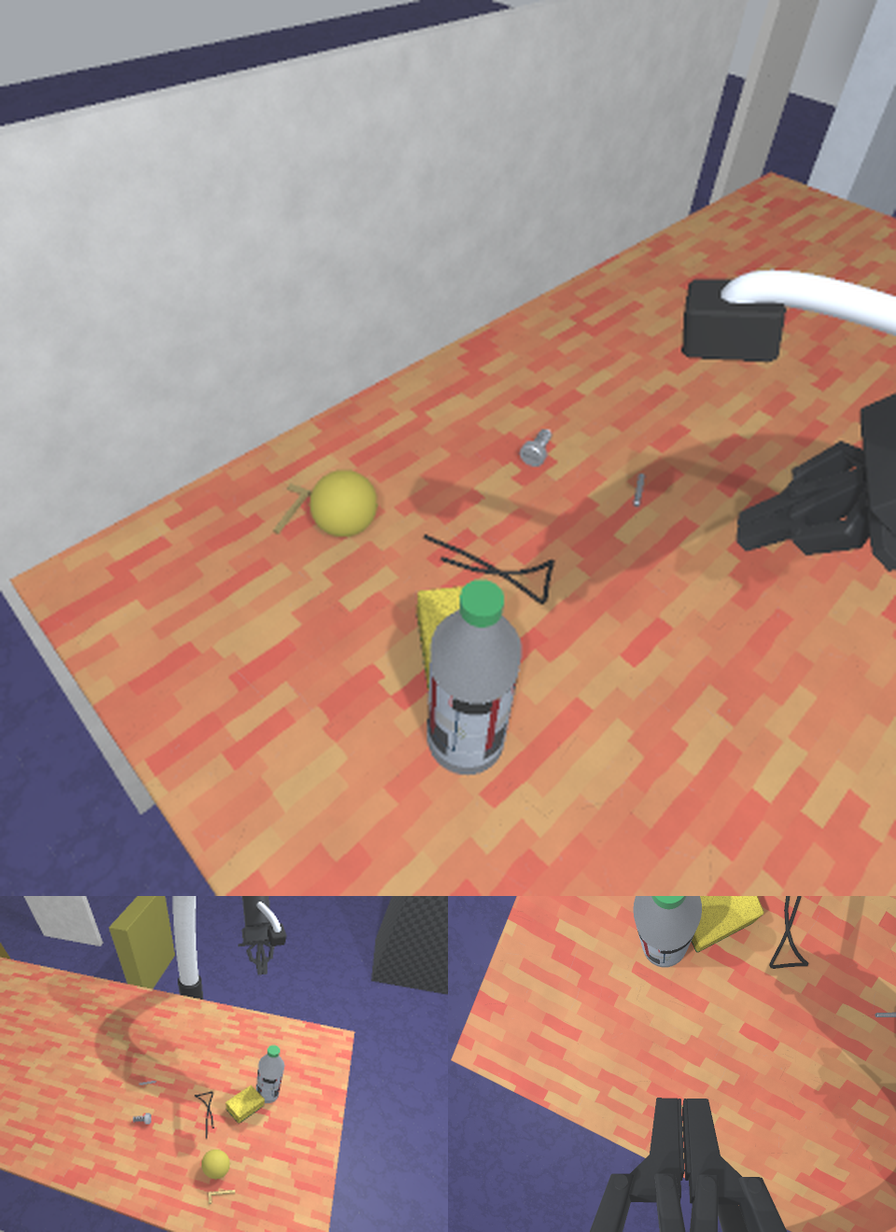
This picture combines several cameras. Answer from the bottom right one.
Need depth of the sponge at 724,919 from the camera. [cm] 37.3
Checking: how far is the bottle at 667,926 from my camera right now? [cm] 25.5
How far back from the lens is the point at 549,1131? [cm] 139.0
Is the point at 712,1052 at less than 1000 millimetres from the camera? Yes.
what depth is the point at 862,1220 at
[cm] 51.5
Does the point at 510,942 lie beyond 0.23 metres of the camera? Yes.
